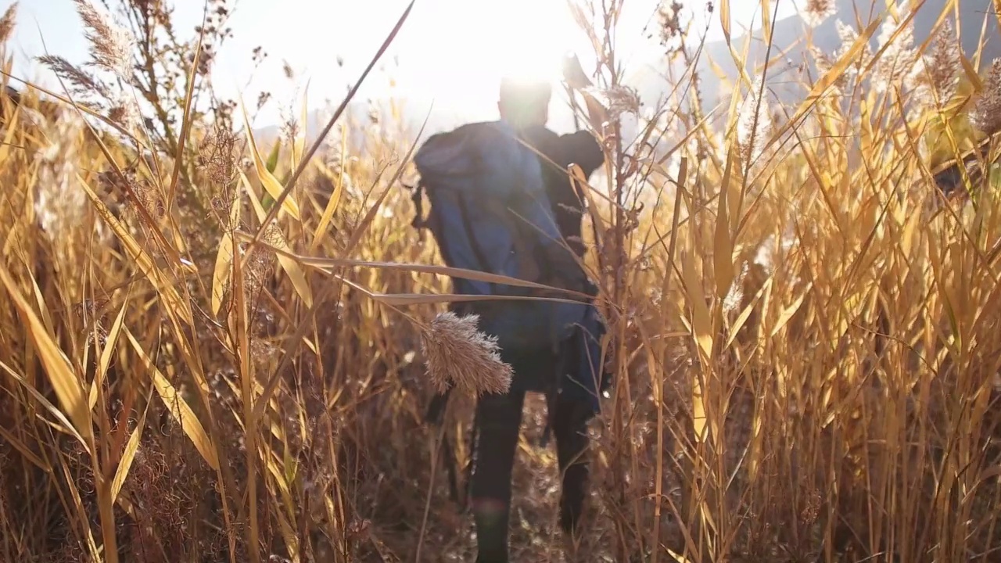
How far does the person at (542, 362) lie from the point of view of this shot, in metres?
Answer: ~2.292m
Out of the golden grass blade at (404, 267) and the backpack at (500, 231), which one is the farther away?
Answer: the backpack
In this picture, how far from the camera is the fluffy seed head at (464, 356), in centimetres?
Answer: ~113.6cm
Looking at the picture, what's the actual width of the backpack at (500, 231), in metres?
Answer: ~0.317m
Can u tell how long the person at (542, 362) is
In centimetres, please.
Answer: ~142.3cm
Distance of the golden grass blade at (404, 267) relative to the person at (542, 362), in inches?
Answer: ~51.4in
